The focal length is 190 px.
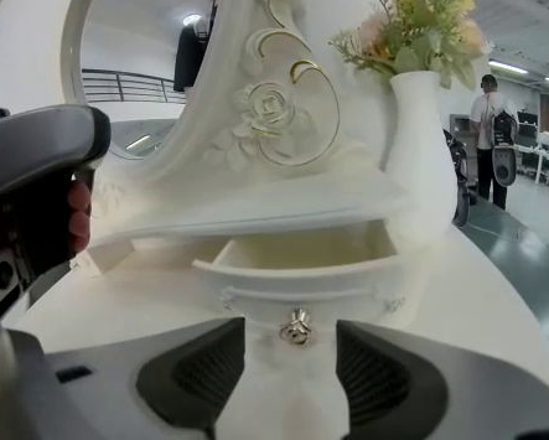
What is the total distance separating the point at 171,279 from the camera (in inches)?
11.29

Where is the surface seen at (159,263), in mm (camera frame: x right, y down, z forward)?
(-230, 82, 342)

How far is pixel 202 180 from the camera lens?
0.313 metres

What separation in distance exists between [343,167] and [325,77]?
0.121m

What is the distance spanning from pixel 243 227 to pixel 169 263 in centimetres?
25.5

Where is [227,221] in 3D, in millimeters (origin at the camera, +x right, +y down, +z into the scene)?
(-43, 1, 172)

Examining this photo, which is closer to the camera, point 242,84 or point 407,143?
point 407,143

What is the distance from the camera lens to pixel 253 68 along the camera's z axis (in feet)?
0.712

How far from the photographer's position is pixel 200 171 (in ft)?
1.001

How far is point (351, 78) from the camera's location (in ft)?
0.638

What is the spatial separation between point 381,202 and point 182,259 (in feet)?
1.094

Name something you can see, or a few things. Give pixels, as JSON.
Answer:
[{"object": "drawer", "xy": [303, 268]}]

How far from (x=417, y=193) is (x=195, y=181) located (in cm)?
33.6

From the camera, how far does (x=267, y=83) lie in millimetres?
218

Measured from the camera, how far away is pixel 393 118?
21.3 centimetres

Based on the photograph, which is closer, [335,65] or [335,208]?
[335,208]

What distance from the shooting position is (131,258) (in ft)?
1.302

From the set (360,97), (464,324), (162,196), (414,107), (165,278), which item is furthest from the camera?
(162,196)
